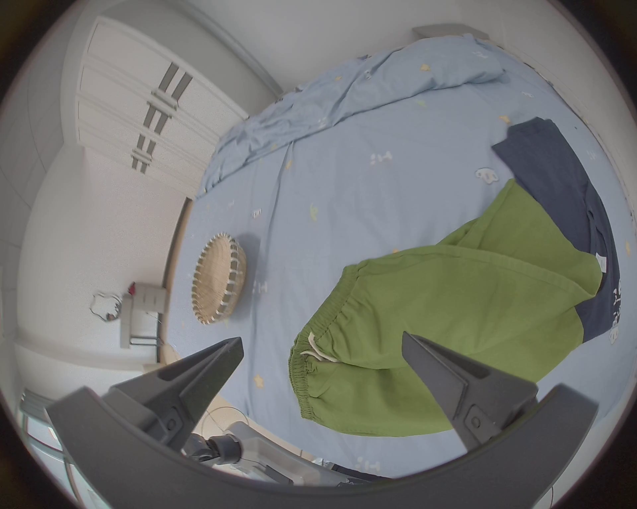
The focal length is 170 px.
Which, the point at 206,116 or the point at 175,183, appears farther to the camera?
the point at 175,183

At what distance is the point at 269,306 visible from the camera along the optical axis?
396 mm

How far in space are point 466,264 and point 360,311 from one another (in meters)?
0.165

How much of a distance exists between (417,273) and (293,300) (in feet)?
0.835

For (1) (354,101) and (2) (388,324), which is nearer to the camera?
(2) (388,324)

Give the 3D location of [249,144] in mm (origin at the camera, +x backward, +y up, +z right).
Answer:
(-651, 490, -299)

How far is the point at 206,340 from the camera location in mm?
516

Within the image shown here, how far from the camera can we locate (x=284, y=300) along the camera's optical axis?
0.378 meters

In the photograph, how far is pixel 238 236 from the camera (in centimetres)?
55.1

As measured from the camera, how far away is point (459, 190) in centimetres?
24.2

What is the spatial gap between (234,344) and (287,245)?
1.143 feet

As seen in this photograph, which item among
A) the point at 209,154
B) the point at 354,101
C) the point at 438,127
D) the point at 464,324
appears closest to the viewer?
the point at 464,324

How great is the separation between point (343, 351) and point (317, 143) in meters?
0.550

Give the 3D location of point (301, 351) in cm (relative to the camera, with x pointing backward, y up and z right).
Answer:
(-27.6, -16.8, -2.9)

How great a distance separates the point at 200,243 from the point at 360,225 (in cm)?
78.2

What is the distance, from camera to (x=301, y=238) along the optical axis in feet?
1.317

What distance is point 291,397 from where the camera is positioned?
30.1cm

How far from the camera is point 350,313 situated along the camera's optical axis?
0.246 metres

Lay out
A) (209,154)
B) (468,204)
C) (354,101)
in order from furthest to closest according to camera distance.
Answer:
(209,154), (354,101), (468,204)

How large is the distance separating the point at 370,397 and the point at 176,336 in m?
0.978

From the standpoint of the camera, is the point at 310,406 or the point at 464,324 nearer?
the point at 464,324

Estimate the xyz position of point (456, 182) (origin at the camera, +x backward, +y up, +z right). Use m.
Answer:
(-0.247, 0.134, 0.256)

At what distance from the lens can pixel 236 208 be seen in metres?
0.621
